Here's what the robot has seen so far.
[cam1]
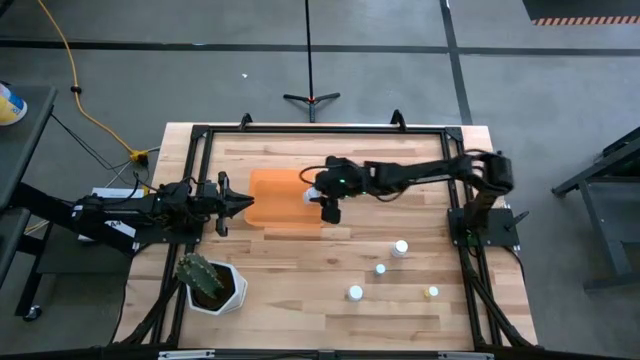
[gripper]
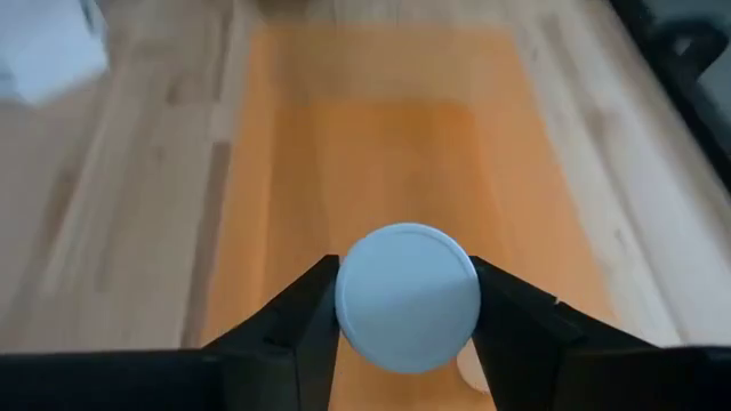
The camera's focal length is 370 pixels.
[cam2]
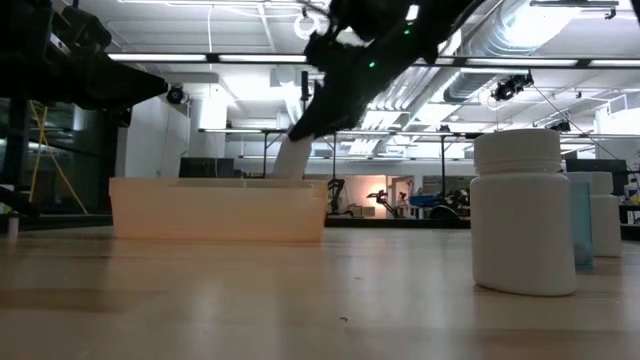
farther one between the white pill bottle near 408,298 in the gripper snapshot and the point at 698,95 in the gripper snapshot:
The point at 698,95 in the gripper snapshot
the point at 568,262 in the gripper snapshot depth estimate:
255 mm
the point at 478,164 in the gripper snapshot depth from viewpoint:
291 mm
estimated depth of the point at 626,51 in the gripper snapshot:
376 mm
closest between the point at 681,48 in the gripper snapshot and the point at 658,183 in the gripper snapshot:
The point at 658,183 in the gripper snapshot
